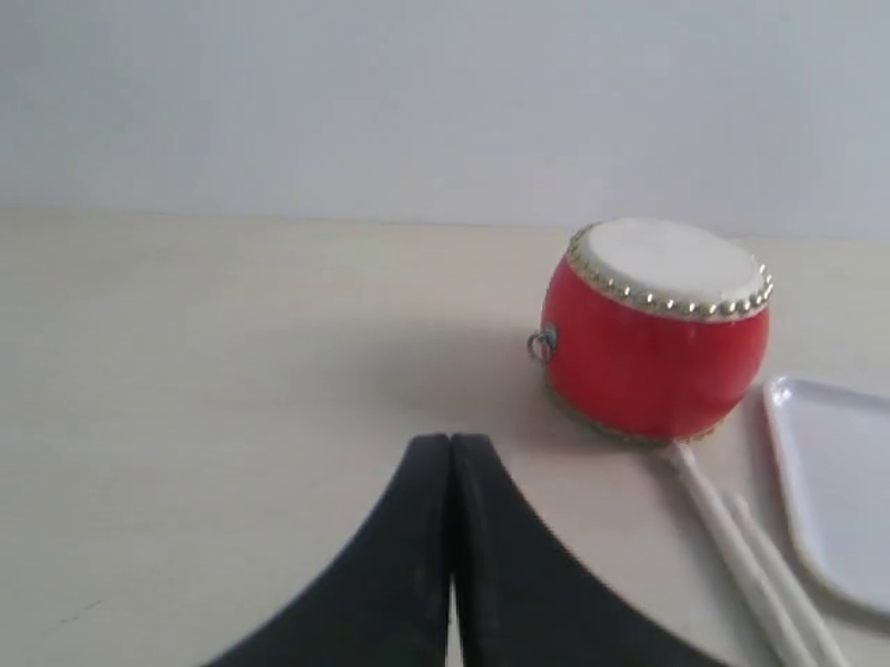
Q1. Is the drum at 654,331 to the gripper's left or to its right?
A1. right

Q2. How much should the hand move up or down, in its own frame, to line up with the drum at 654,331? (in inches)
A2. 3.1 in down

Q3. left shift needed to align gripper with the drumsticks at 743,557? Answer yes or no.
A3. no

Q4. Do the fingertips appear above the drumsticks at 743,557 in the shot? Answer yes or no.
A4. yes

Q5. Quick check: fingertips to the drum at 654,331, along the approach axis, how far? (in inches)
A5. roughly 9.9 in

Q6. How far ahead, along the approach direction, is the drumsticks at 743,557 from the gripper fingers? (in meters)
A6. roughly 0.189 m

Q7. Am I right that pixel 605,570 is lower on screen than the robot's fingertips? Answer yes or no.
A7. yes

